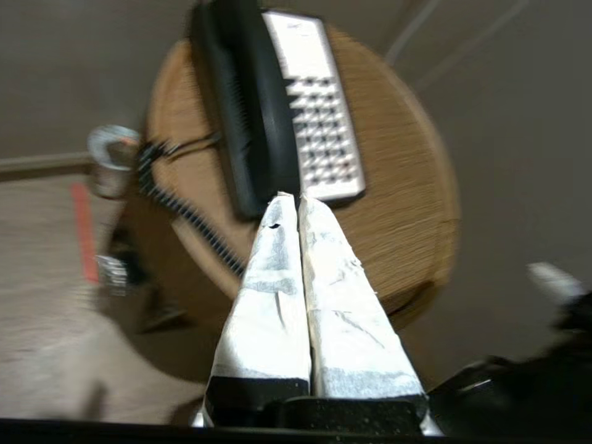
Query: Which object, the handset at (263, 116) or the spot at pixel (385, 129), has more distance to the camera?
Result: Between the handset at (263, 116) and the spot at pixel (385, 129), the object deeper in the scene is the spot at pixel (385, 129).
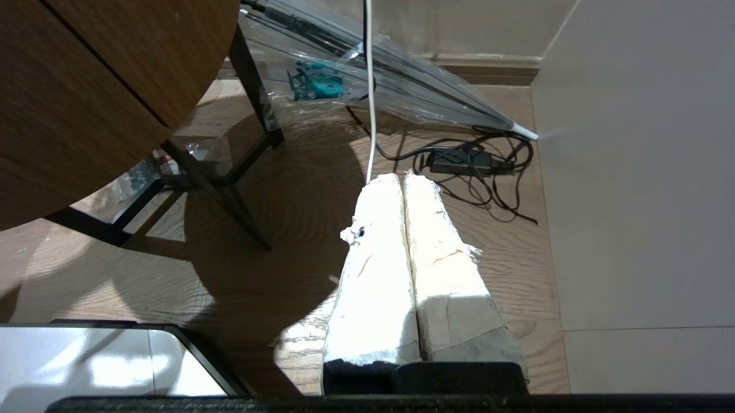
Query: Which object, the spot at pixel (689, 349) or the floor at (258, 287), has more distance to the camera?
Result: Between the spot at pixel (689, 349) and the floor at (258, 287), the object deeper in the scene is the floor at (258, 287).
